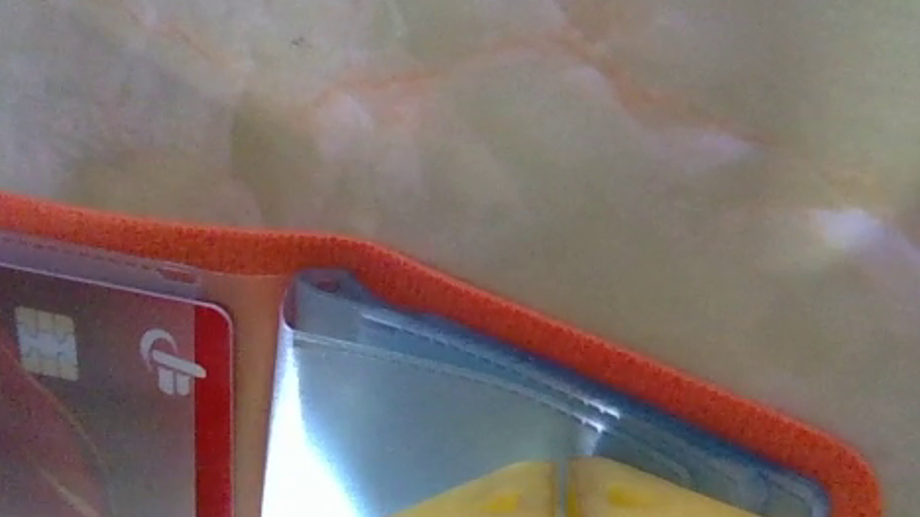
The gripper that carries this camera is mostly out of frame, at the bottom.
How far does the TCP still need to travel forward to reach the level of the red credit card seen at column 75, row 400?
Close to 2.0 cm.
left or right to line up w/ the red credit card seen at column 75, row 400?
Left, no doubt.
